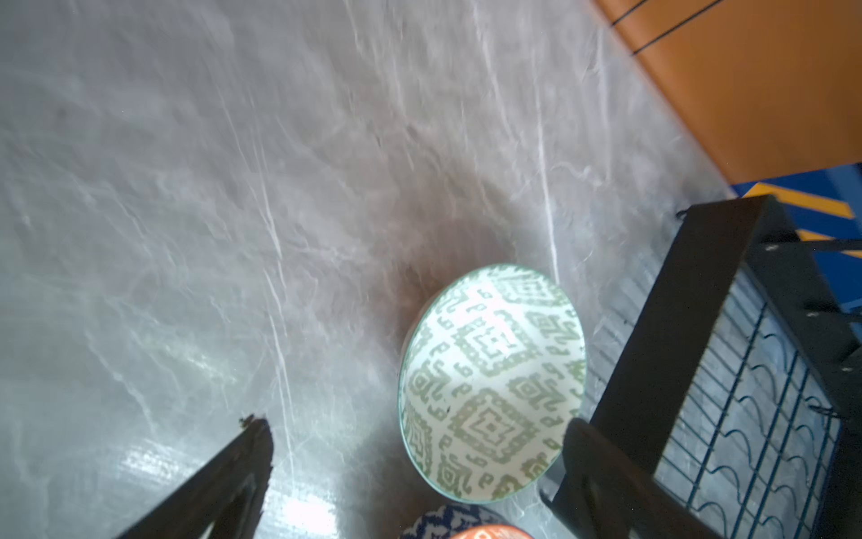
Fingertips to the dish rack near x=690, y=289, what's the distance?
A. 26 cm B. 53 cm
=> A.
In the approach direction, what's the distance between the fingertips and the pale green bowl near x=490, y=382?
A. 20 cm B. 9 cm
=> B.
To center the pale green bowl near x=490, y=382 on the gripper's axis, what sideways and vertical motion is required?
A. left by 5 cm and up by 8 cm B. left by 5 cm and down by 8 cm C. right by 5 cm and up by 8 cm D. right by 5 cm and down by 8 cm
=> D.
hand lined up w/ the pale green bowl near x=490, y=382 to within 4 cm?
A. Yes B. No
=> B.
